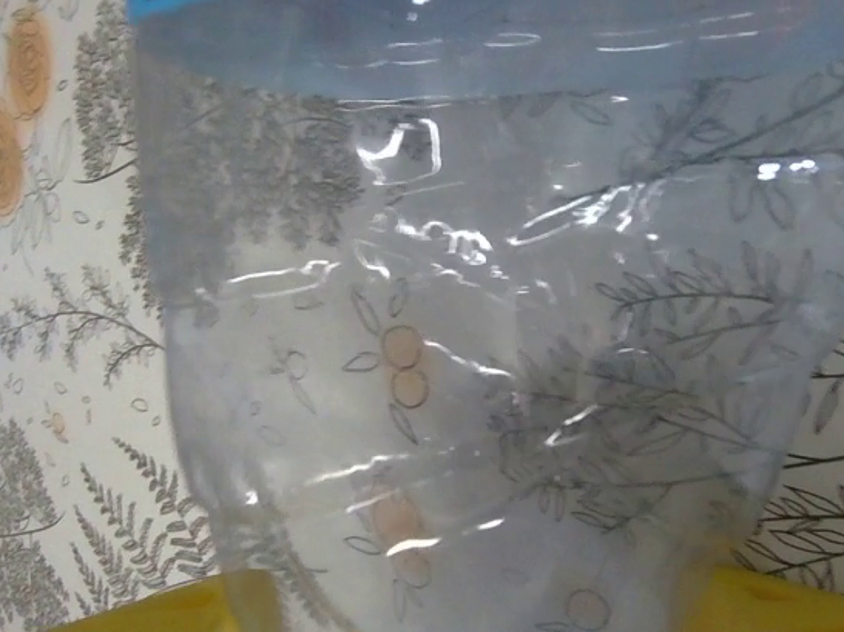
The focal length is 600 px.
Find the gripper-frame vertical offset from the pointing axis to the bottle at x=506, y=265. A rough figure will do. Up 2 inches.
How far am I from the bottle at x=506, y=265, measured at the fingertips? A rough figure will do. 2 inches.
